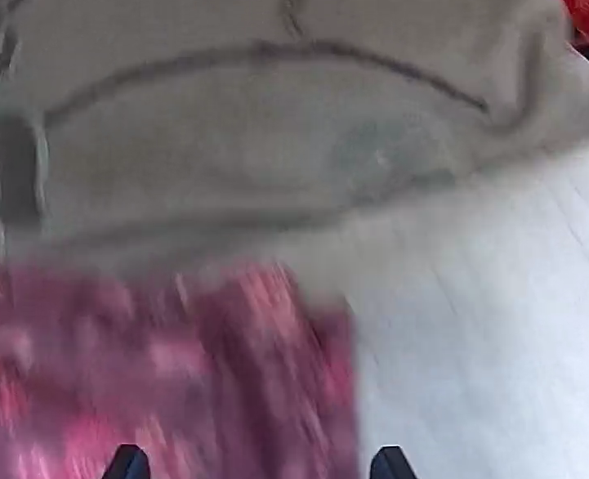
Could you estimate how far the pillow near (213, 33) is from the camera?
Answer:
I'd estimate 17.1 cm.
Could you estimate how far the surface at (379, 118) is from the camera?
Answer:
I'd estimate 18.8 cm.
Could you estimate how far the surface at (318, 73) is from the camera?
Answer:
I'd estimate 17.7 cm.
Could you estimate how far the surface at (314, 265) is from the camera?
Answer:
I'd estimate 20.9 cm.
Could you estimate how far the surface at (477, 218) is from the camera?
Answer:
I'd estimate 19.3 cm.
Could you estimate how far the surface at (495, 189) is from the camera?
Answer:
I'd estimate 19.9 cm.
